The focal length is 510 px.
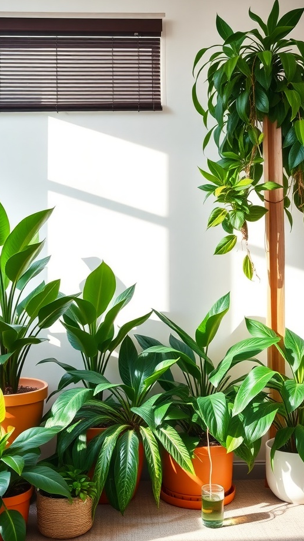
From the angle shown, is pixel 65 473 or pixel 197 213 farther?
pixel 197 213

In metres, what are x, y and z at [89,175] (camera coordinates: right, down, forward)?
(-0.31, -0.48, 2.59)

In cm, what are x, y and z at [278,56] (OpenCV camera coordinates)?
(55, -93, 225)

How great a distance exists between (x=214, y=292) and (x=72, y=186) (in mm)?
899

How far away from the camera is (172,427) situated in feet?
7.49

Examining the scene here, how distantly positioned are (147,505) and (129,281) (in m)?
1.04

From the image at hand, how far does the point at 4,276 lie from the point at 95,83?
3.58 feet

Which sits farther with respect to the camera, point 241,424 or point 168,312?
point 168,312

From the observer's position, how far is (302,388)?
6.72 feet

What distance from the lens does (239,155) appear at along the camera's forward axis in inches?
93.2

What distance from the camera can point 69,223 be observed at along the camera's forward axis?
259 cm

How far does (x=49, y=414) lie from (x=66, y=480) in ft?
0.93

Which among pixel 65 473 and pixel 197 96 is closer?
pixel 65 473

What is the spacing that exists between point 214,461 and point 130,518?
420 mm

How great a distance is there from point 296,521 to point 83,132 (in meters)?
2.01

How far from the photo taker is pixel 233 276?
2.64 meters

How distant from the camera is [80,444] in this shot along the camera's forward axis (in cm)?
213

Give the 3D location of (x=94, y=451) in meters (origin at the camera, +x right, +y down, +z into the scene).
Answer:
(-0.23, 0.74, 2.09)

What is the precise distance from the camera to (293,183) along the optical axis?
258 cm

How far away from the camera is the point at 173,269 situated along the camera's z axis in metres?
2.62

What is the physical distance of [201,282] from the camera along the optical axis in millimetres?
2628
